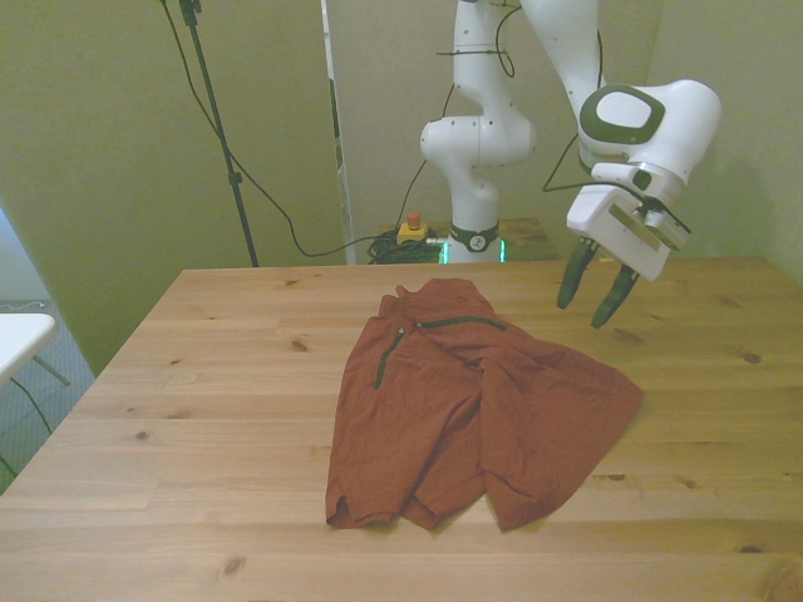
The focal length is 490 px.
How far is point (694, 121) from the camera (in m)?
0.645
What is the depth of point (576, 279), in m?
0.669
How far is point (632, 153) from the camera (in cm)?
68.4
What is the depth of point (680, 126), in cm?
64.8
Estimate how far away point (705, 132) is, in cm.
64.7
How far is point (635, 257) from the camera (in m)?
0.698
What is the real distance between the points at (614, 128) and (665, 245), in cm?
19.1
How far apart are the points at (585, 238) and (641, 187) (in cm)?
9.4
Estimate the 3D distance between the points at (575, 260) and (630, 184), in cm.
11.8
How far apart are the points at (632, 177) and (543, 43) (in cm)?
30.7
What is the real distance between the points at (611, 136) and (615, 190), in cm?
9.7
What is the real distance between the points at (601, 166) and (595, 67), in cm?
24.3
